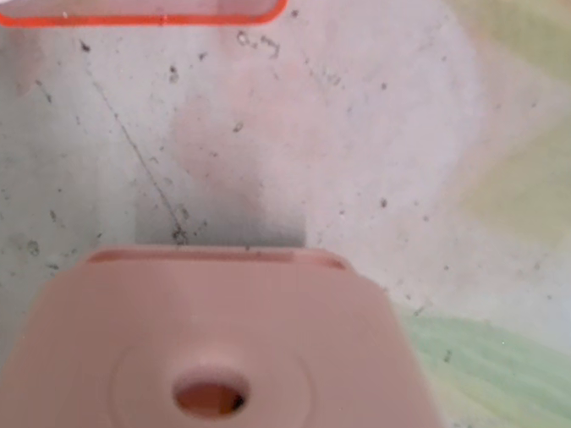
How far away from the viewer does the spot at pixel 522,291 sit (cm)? 14.0 cm.
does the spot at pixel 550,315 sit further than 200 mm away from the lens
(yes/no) No.
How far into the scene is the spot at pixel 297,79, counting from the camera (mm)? 122 mm.
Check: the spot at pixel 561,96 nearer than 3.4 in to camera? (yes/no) No.
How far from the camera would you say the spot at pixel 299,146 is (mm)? 127 mm.
